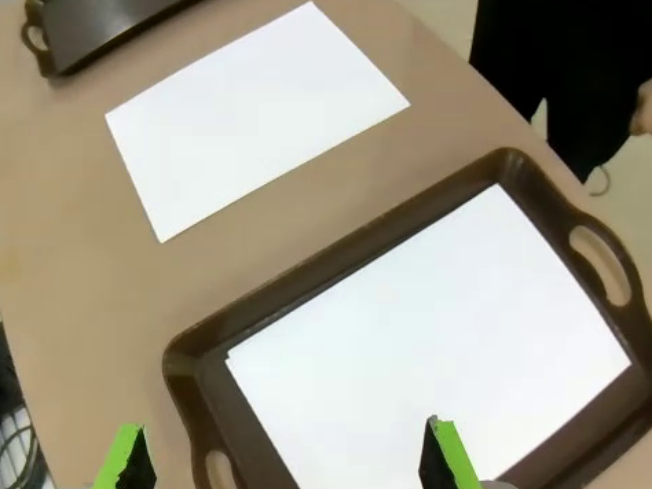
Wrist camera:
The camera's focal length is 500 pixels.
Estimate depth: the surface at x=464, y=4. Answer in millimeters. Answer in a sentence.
From where the picture was taken, the surface at x=464, y=4 is about 1735 millimeters away.
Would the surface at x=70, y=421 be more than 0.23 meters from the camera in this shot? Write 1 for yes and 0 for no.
1
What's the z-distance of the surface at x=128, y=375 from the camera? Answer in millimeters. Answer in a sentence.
Relative to the camera, the surface at x=128, y=375 sits at a depth of 429 millimeters.
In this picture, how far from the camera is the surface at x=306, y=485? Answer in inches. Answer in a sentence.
The camera is separated from the surface at x=306, y=485 by 14.6 inches.
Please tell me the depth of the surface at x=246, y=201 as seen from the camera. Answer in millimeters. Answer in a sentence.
Seen from the camera, the surface at x=246, y=201 lies at a depth of 488 millimeters.
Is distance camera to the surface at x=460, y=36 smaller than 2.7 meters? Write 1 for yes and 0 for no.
1
